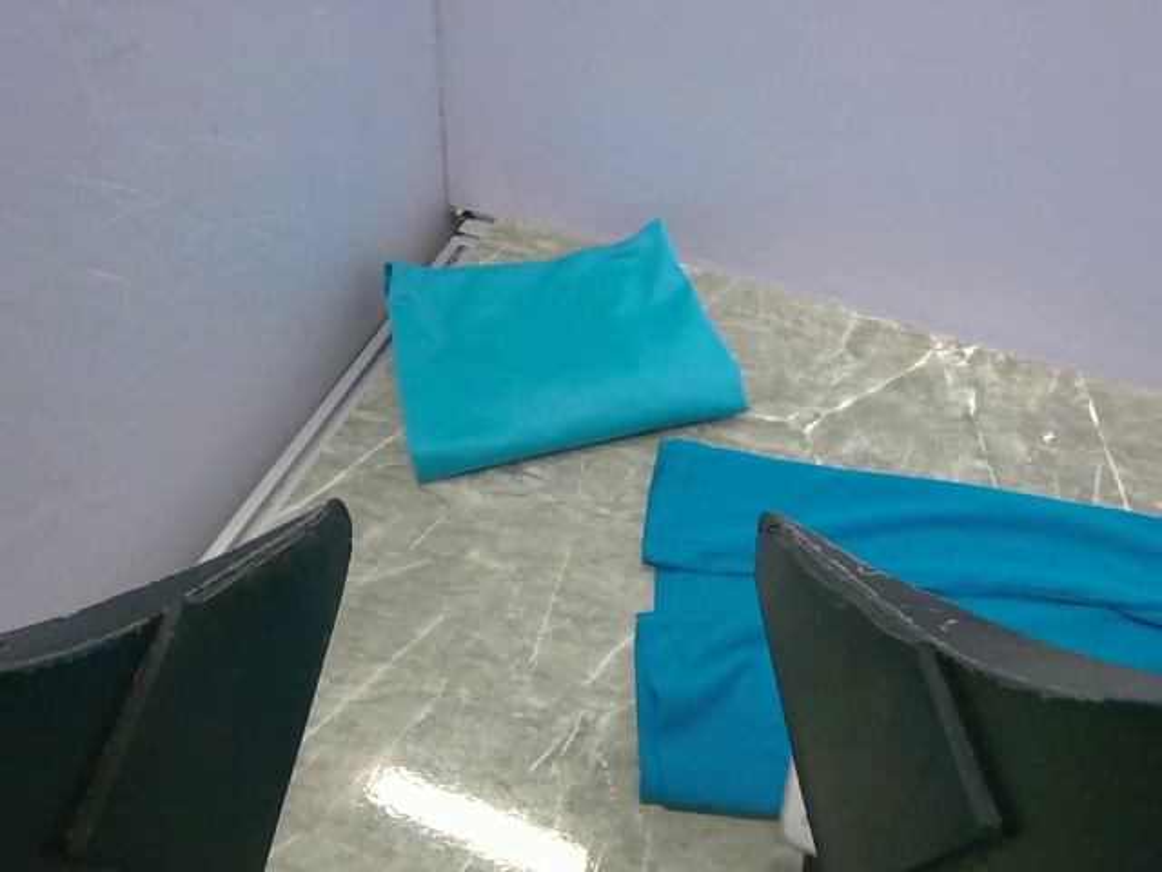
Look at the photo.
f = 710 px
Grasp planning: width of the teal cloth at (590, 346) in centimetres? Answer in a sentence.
The real-world width of the teal cloth at (590, 346) is close to 24.0 centimeters.
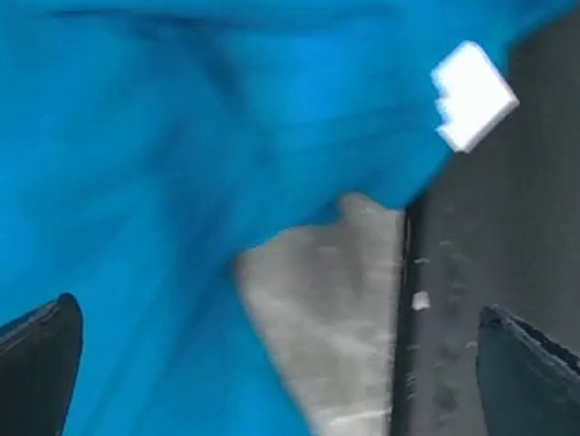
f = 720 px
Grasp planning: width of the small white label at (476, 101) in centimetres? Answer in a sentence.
The real-world width of the small white label at (476, 101) is close to 2.3 centimeters.
